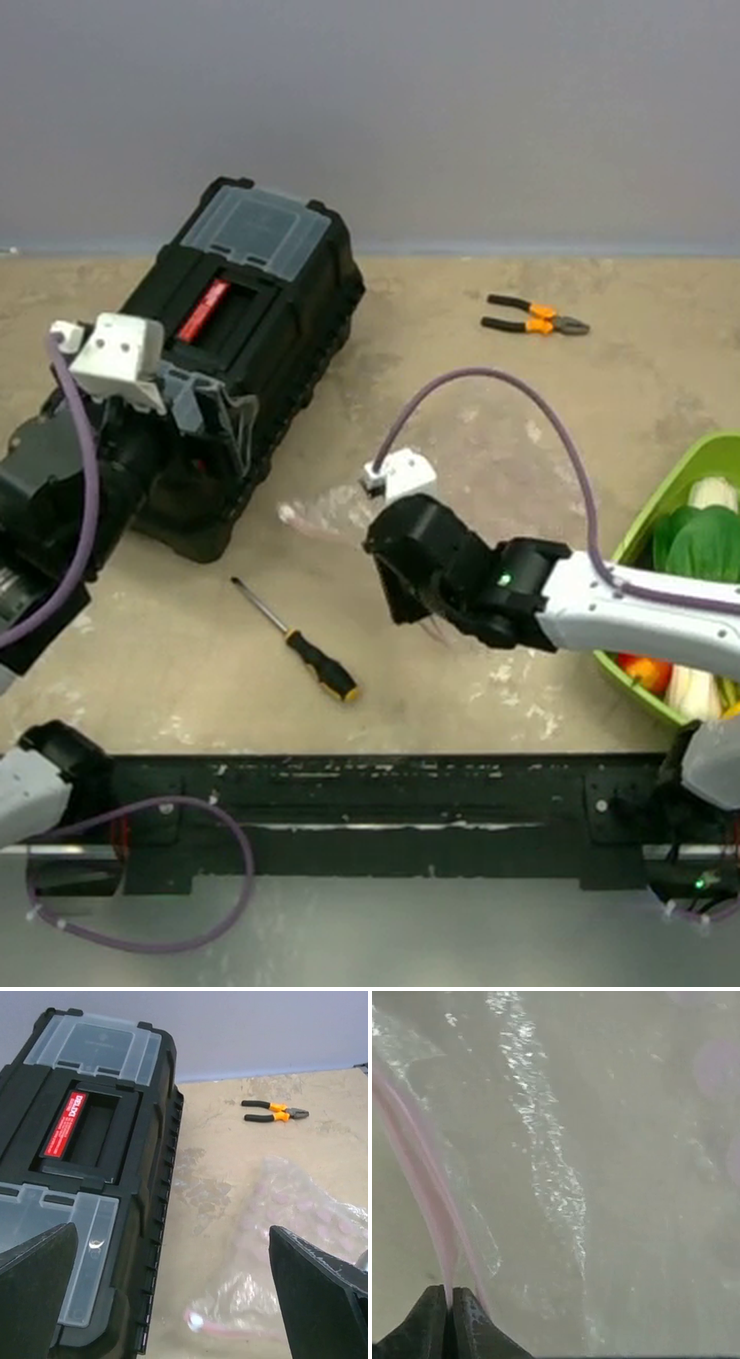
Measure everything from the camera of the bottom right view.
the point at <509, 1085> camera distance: 225 mm
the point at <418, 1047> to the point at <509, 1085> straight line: 45 mm
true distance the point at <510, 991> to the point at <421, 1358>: 183 mm
